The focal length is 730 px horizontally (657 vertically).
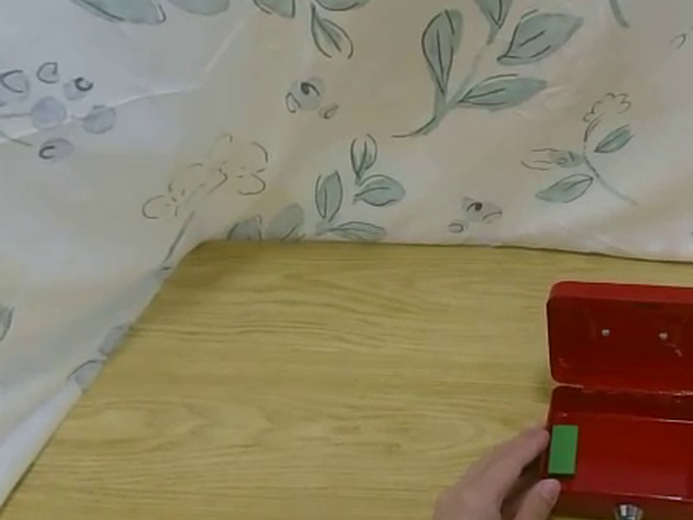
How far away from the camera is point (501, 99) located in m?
0.610

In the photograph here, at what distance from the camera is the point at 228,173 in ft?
2.348

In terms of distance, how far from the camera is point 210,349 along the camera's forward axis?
718mm

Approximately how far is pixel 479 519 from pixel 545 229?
35.5cm

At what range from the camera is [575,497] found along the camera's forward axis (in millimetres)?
518

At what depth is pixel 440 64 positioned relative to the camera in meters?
0.631

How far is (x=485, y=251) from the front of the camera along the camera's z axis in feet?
2.437

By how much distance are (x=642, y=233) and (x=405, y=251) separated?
0.243 meters

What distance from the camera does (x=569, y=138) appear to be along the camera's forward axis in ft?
2.062

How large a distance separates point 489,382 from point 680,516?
0.191 m

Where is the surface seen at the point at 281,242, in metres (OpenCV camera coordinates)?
(-0.064, -0.021, 0.821)

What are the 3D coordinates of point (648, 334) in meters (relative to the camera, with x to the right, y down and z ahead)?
(0.217, 0.063, 0.507)

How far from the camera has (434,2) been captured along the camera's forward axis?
59.6 centimetres

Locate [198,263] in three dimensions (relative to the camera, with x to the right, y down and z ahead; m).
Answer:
(-0.145, 0.002, 0.829)

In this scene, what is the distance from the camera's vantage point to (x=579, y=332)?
0.532 meters
